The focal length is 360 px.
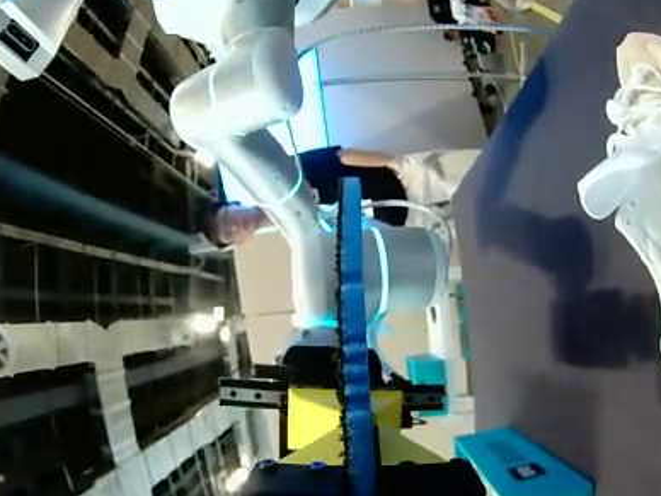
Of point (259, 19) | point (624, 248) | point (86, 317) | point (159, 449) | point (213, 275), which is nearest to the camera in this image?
point (624, 248)

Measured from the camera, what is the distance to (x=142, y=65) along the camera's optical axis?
4240 millimetres

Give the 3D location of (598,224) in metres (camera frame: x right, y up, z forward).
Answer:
(0.336, 0.040, 0.364)

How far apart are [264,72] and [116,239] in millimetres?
4360

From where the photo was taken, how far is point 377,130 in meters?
2.355

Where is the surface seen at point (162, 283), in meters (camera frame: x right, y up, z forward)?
(-2.381, -0.449, 4.697)

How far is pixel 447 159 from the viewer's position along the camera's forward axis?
4.366ft

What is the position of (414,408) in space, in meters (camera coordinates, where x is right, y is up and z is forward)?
(0.052, -0.100, 0.205)

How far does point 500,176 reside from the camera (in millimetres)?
688

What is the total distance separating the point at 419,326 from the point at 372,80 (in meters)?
1.755

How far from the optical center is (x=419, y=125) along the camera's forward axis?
235.2 cm

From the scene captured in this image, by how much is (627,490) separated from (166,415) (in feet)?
17.023

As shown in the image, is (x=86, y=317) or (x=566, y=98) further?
(x=86, y=317)

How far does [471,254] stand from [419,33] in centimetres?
228.3

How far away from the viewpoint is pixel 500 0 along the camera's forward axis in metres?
1.647

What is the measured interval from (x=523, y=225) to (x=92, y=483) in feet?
14.460

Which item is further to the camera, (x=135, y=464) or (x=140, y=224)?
(x=140, y=224)

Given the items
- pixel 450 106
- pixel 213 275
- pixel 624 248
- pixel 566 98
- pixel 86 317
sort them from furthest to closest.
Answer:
pixel 213 275 > pixel 86 317 > pixel 450 106 > pixel 566 98 > pixel 624 248

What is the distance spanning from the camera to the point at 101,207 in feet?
12.110

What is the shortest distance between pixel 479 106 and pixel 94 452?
5.009 metres

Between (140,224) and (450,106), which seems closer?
(450,106)

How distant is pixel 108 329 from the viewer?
3563 millimetres

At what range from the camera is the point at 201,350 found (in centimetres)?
533.7
